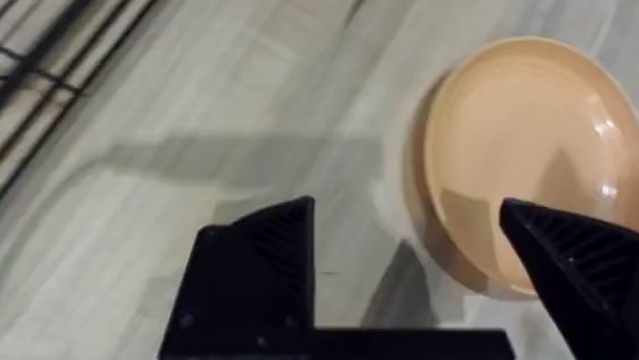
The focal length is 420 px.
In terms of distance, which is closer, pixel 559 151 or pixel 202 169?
pixel 202 169

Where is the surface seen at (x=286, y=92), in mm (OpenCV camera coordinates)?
(-21, -57, 270)

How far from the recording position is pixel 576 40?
333mm

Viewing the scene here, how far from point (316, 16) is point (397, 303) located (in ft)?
0.648

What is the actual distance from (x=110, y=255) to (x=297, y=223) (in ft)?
0.410

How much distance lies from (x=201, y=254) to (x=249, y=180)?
4.36 inches

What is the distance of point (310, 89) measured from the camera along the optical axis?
274 millimetres

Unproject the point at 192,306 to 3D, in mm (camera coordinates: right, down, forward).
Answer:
(-39, 39, 126)

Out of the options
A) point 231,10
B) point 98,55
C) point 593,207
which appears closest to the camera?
point 98,55

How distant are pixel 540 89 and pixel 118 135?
0.294 meters

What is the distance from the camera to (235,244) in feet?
0.499

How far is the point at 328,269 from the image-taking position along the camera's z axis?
10.10 inches

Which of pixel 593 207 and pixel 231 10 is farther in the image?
pixel 593 207

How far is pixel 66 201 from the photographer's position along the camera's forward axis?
0.229 meters

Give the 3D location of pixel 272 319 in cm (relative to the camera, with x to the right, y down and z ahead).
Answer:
(-1.4, 4.1, 12.2)

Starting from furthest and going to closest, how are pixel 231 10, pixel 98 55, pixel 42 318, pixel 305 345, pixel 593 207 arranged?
pixel 593 207 > pixel 231 10 > pixel 98 55 > pixel 42 318 > pixel 305 345

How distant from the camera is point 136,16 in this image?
256mm

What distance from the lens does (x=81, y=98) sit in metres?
0.240

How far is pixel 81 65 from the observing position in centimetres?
24.3

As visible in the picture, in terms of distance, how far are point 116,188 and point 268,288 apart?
0.147 metres

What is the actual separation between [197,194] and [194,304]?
128mm

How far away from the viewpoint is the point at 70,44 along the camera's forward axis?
0.244 meters

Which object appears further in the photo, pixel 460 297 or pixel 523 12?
pixel 523 12
